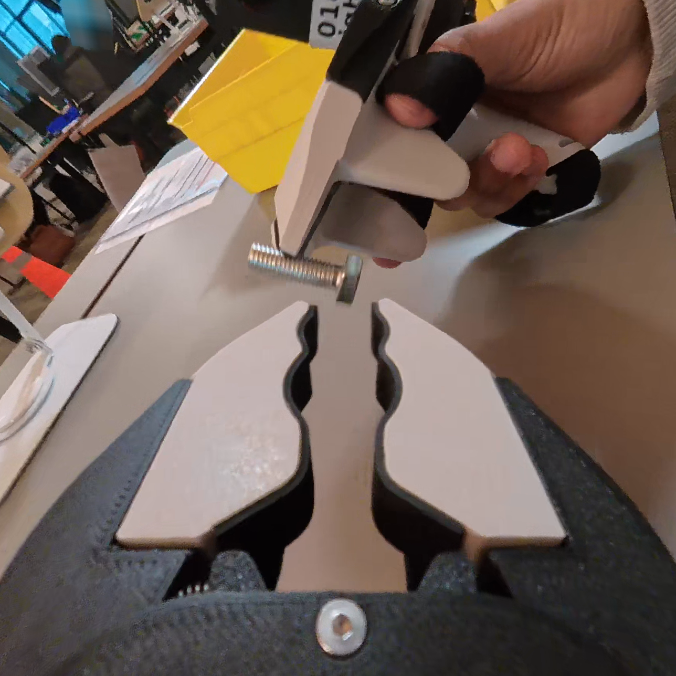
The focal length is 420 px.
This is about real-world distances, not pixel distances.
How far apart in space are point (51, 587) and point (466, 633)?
55 millimetres

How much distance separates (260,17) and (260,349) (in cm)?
19.2

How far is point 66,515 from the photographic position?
0.068 meters

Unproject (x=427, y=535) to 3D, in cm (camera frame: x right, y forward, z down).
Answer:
(1.5, 6.8, 3.2)

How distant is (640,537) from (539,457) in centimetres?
1.8

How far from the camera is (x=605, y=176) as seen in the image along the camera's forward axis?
22.2 centimetres

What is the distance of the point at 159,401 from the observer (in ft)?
0.295

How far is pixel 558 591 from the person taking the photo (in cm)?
5.6

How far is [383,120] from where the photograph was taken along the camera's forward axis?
5.89 inches

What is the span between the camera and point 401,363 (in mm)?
99

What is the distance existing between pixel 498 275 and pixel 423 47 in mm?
117

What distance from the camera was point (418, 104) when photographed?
14.3 cm

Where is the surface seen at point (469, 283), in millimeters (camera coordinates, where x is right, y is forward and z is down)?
(73, 231, -30)

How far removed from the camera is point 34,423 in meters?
0.420

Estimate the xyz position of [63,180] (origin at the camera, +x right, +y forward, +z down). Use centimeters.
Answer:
(-258.9, 409.0, -149.0)

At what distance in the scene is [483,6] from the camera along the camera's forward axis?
0.267m

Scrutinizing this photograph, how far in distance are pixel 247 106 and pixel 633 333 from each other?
33.8 cm
